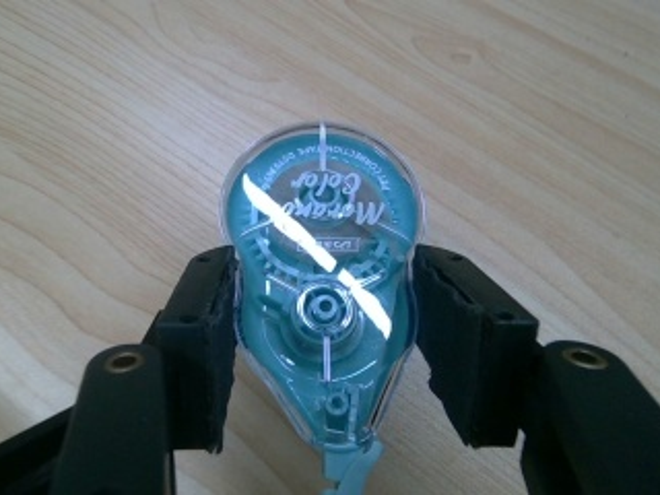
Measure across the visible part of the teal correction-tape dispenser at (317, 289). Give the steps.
True size: about 6.9 cm
Opposite edges: (309, 440), (327, 123)
Size in pixels = sqrt((327 - 309)^2 + (440 - 123)^2) = 318 px
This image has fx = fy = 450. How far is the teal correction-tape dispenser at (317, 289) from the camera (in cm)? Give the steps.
Depth = focal length * true size / size in pixels = 450 * 6.9 / 318 = 9.8 cm
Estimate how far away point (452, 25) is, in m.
0.211
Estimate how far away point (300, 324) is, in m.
0.089
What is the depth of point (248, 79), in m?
0.196
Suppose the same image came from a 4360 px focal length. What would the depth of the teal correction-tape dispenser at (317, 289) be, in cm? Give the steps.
Depth = focal length * true size / size in pixels = 4360 * 6.9 / 318 = 94.6 cm
